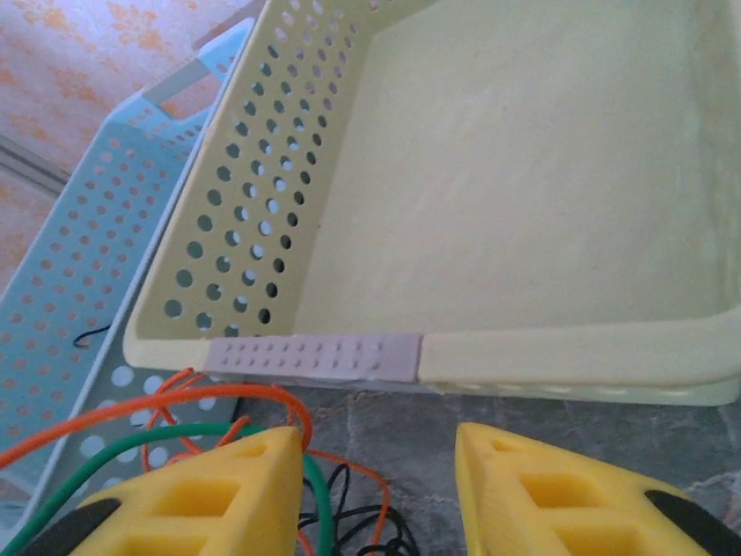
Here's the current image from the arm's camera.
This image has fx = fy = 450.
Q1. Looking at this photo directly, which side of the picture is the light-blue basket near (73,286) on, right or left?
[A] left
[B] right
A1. [A] left

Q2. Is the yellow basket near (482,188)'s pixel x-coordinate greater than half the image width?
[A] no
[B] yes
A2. [B] yes

